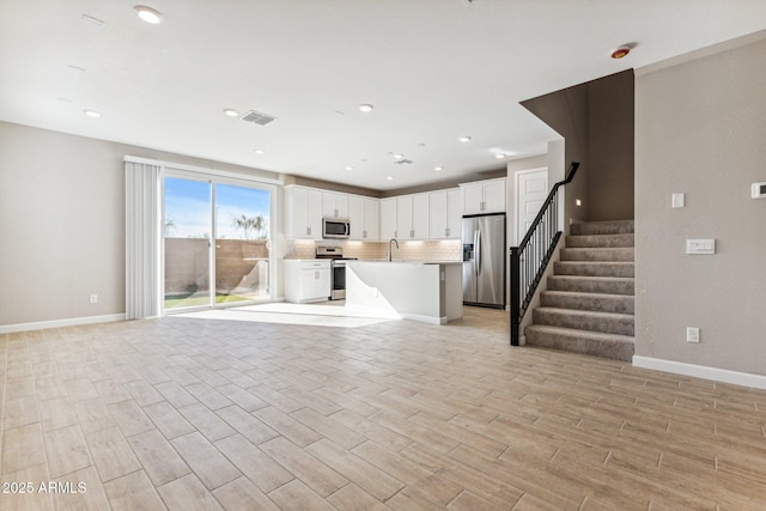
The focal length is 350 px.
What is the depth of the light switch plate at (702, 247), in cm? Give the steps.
Opposite edges: (685, 246), (715, 246)
Physical size ≈ 26.2 cm
Apparent size = 715 − 685 = 30 px
Distance = focal length × physical size ÷ apparent size = 350 × 26.2 ÷ 30 = 305.7 cm
